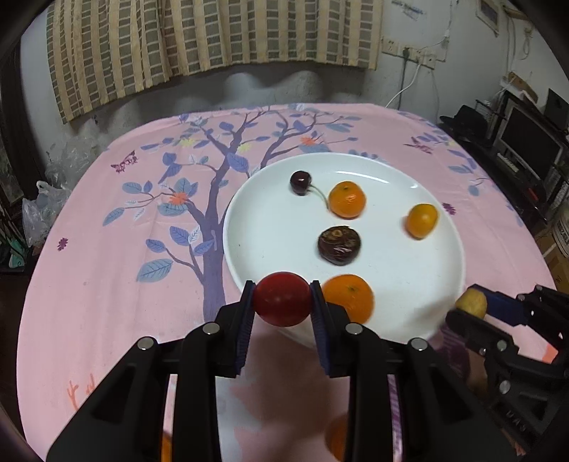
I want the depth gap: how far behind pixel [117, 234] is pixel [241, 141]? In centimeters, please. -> 12.1 centimetres
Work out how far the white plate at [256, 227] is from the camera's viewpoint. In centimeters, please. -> 22.8 centimetres
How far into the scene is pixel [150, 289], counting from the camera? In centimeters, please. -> 18.8 centimetres
